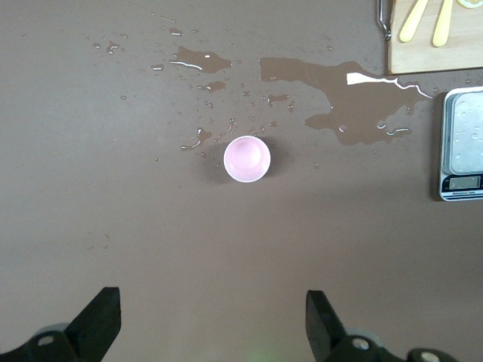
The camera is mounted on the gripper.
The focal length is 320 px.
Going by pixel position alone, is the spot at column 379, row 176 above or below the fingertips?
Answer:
Above
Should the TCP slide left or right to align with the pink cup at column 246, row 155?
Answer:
Right
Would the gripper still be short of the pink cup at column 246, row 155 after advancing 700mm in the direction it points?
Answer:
No
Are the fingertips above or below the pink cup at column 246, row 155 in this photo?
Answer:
Below
